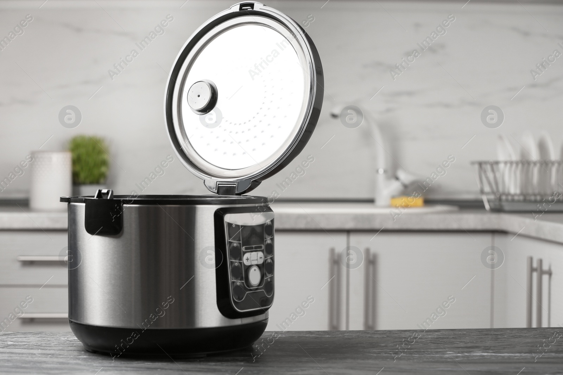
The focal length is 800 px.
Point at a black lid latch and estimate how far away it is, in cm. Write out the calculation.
Pixel: (103, 213)
Endpoints: (103, 189), (104, 235)
Apparent size = √((104 - 103)² + (235 - 189)²) = 46 px
Actual size ≈ 5.4 cm
Distance from the camera = focal length × actual size / apparent size = 800 × 5.4 / 46 = 93.9 cm
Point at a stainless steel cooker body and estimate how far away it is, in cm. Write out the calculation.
Pixel: (170, 271)
Endpoints: (69, 276), (273, 268)
Apparent size = √((273 - 69)² + (276 - 268)²) = 204 px
Actual size ≈ 24.0 cm
Distance from the camera = focal length × actual size / apparent size = 800 × 24.0 / 204 = 94.1 cm
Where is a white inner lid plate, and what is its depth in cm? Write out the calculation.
Pixel: (246, 98)
Endpoints: (221, 174), (269, 27)
Apparent size = √((269 - 221)² + (174 - 27)²) = 155 px
Actual size ≈ 21.8 cm
Distance from the camera = focal length × actual size / apparent size = 800 × 21.8 / 155 = 112.5 cm
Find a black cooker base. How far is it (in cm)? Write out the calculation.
Pixel: (166, 340)
Endpoints: (80, 341), (261, 334)
Apparent size = √((261 - 80)² + (341 - 334)²) = 181 px
Actual size ≈ 21.4 cm
Distance from the camera = focal length × actual size / apparent size = 800 × 21.4 / 181 = 94.6 cm
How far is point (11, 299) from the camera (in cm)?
256.1
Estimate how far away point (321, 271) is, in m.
2.558
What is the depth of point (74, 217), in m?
0.969
